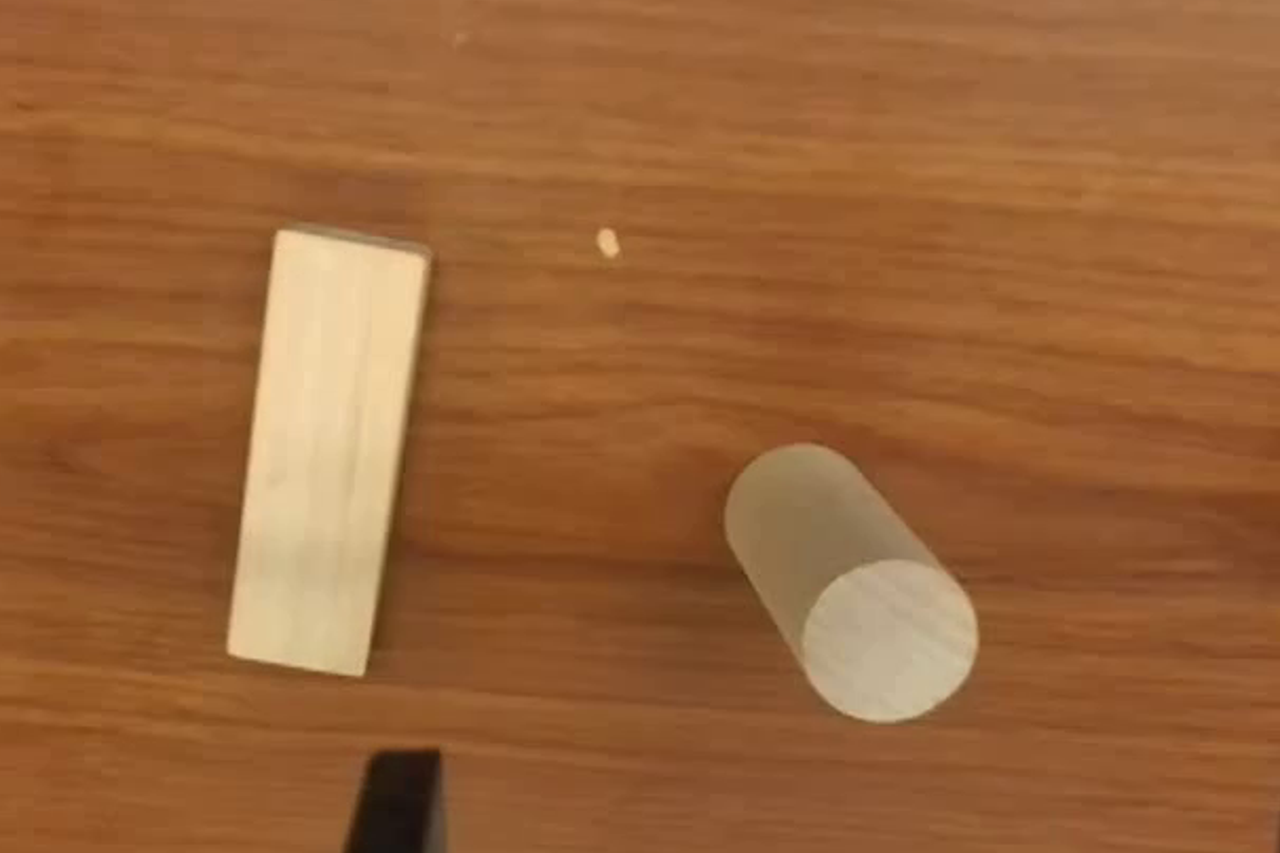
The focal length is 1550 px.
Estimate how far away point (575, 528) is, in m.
0.333
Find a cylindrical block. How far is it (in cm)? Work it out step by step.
Position in the image: (867, 600)
Edges: (783, 637), (909, 528)
Size in the image = sqrt((909 - 783)**2 + (637 - 528)**2) = 167 px
Real size ~ 3.0 cm
Distance = focal length * real size / size in the image = 1550 * 3.0 / 167 = 27.8 cm
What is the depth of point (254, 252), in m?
0.315
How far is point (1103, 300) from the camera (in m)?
0.313
